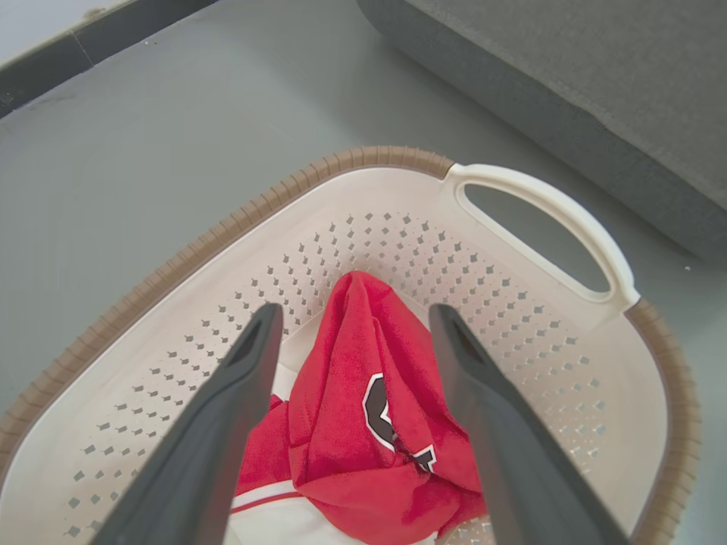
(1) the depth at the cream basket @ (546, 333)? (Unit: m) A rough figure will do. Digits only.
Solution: 0.23
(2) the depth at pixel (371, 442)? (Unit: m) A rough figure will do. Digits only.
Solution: 0.24
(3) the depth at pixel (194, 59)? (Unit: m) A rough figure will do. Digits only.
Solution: 0.52
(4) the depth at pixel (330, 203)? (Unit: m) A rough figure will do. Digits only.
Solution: 0.27
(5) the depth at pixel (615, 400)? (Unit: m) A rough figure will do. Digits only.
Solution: 0.18
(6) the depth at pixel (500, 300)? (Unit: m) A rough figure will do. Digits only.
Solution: 0.25
